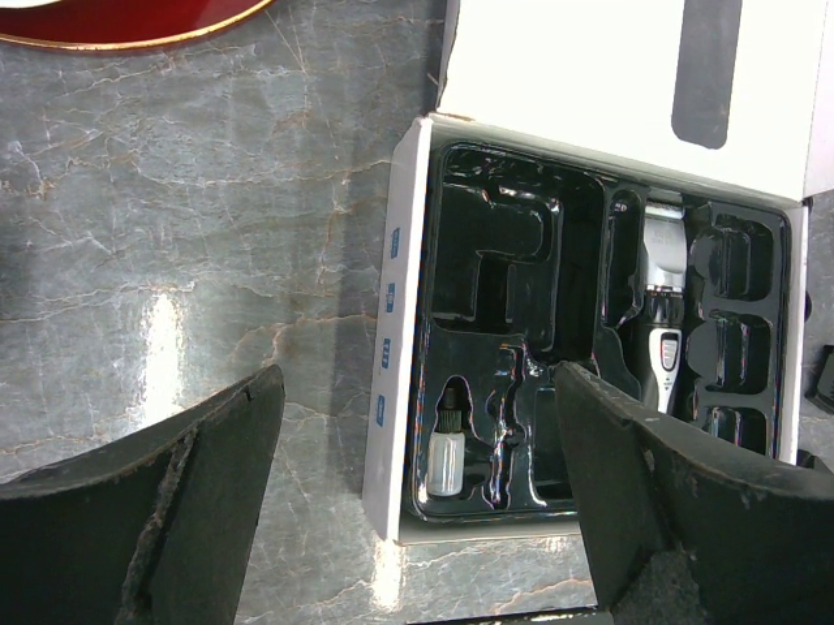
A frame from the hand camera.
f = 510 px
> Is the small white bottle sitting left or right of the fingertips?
right
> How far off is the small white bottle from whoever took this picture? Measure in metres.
0.257
